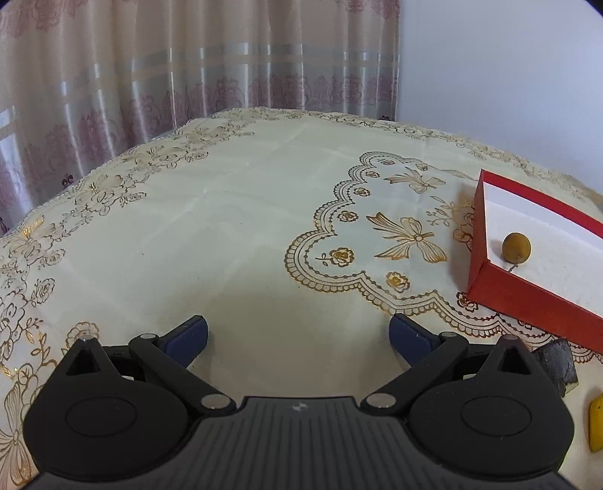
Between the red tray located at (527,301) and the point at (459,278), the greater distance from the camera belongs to the point at (459,278).
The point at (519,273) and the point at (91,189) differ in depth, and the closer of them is the point at (519,273).
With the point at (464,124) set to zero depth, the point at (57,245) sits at -74cm.
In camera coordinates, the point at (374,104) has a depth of 111cm.
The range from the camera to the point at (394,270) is 19cm.
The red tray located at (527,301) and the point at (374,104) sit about 120cm from each other.
